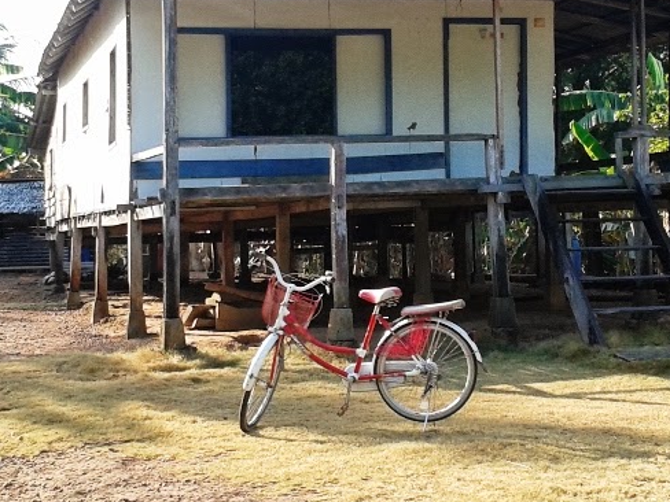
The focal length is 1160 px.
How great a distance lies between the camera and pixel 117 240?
3091cm

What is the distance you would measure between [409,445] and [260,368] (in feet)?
3.26

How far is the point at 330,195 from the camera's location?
470 inches

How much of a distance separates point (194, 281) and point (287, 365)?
11259mm

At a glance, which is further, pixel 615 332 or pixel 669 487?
pixel 615 332

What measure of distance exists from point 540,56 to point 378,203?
2783mm

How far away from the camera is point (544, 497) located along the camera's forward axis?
5243mm

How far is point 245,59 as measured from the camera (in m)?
13.1

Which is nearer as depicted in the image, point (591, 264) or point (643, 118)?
point (643, 118)

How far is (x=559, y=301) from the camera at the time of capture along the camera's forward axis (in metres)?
14.3

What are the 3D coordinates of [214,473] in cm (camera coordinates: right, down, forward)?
(-61, 114, 597)

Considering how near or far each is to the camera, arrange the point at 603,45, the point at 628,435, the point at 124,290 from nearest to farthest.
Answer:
the point at 628,435 < the point at 603,45 < the point at 124,290

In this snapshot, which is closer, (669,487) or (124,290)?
(669,487)

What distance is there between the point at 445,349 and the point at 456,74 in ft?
21.8

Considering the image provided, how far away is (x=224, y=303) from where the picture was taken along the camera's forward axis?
43.6 feet

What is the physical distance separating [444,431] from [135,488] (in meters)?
2.05

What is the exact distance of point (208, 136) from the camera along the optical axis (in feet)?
40.9

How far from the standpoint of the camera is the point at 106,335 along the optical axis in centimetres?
1369

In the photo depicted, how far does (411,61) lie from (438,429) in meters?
7.23

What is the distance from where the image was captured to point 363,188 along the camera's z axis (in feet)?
39.7

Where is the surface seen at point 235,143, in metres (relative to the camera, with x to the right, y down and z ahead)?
(-0.94, -1.02, 10.96)

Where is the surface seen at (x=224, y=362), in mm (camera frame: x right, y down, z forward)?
(-991, 1005, 10491)

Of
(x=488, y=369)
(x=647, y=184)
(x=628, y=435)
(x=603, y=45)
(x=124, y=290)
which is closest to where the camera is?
(x=628, y=435)
